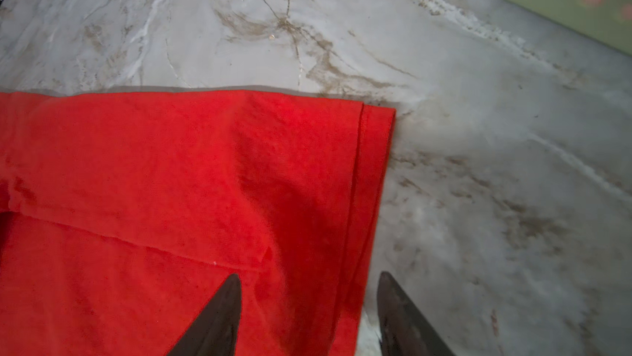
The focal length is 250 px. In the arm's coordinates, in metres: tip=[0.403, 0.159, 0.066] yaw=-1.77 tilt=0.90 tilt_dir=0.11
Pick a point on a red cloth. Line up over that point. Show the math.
Red cloth: pixel (126, 197)
Going straight down, the gripper lands at: (334, 274)
Gap right in the image: about -0.174 m
Gap up in the image: about 0.049 m
Image right, in the arm's axes = (cos(yaw), sin(yaw)) = (cos(-1.77), sin(-1.77)) = (-0.198, -0.980)
Image up, in the arm's axes = (-sin(yaw), cos(yaw)) = (0.980, -0.198)
Move = gap right * image right + gap up * image up = -0.174 * (-0.198, -0.980) + 0.049 * (0.980, -0.198) = (0.082, 0.161) m
New position = tip + move = (0.403, 0.159) + (0.082, 0.161) = (0.485, 0.320) m
Distance to move = sqrt(0.082^2 + 0.161^2) = 0.181 m
Lined up before the move (within 0.02 m)? 0.181 >= 0.02, so no
